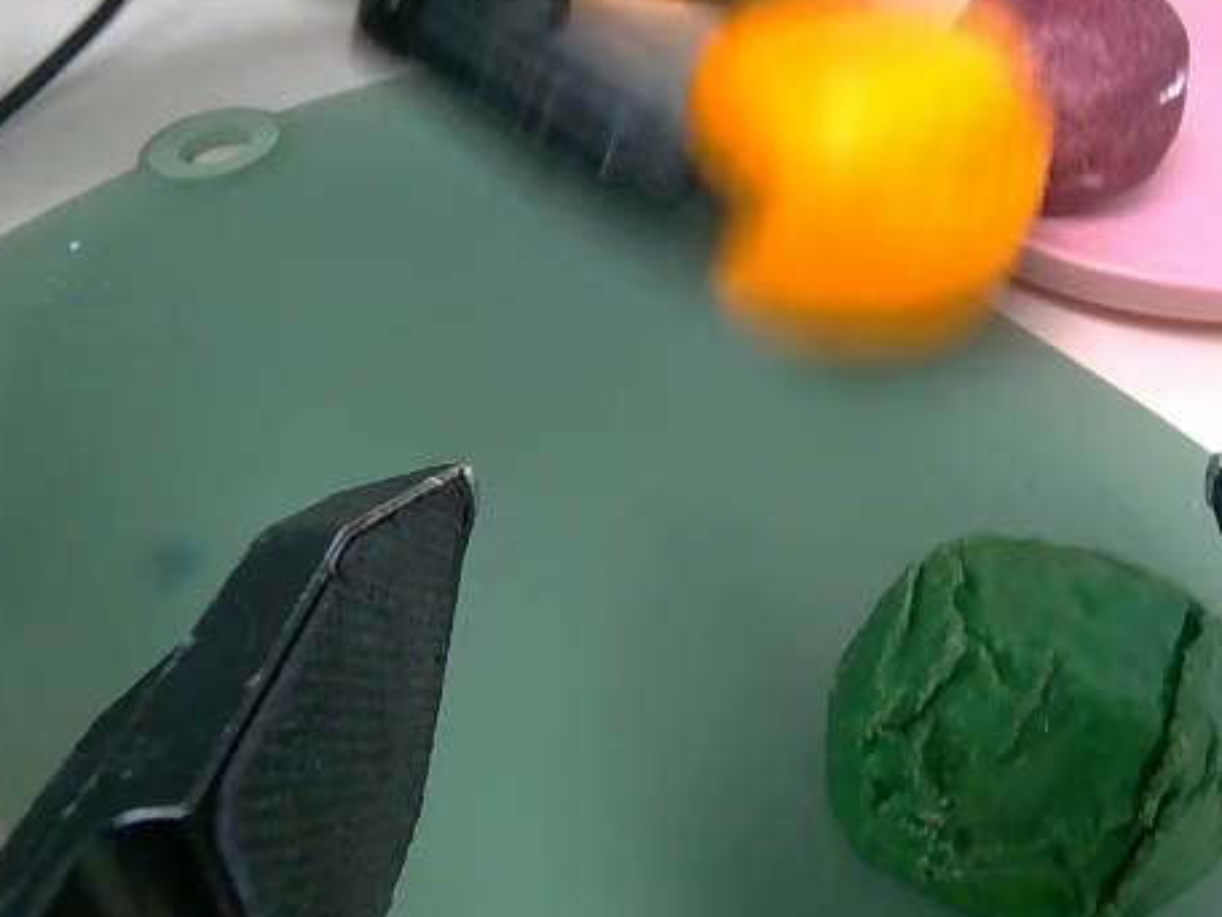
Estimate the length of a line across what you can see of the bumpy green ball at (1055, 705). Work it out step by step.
True span ~ 5.6 cm
Edges: (965, 913), (1120, 559)
Span in the image = sqrt((1120 - 965)**2 + (913 - 559)**2) = 386 px
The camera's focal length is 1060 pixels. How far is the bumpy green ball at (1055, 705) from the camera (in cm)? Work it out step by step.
Depth = focal length * true span / span in the image = 1060 * 5.6 / 386 = 15.4 cm
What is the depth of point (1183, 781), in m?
0.142
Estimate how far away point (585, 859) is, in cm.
16.3
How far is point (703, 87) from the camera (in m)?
0.182
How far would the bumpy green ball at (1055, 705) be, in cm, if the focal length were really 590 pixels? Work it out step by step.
Depth = focal length * true span / span in the image = 590 * 5.6 / 386 = 8.6 cm
